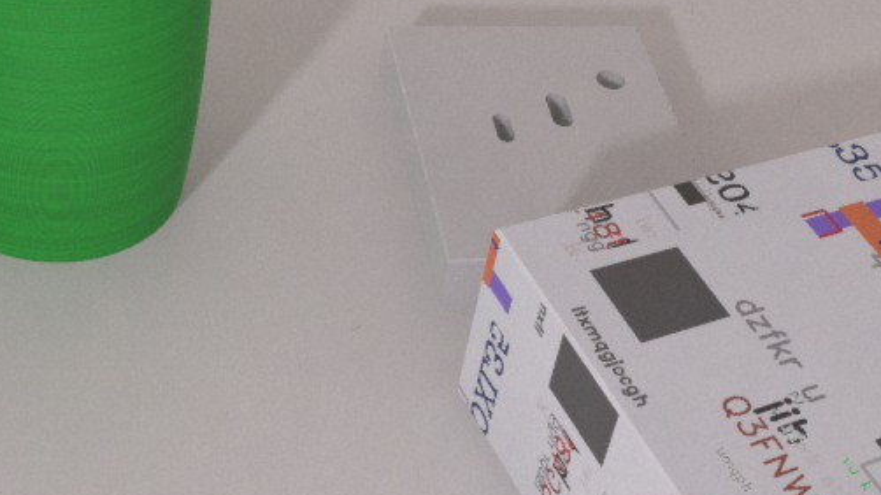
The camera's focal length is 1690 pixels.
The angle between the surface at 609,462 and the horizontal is 90°.
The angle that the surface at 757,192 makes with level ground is 0°.
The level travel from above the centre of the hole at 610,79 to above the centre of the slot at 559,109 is 2 cm.
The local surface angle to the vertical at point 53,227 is 6°.
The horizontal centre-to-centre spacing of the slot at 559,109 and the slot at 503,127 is 2 cm.
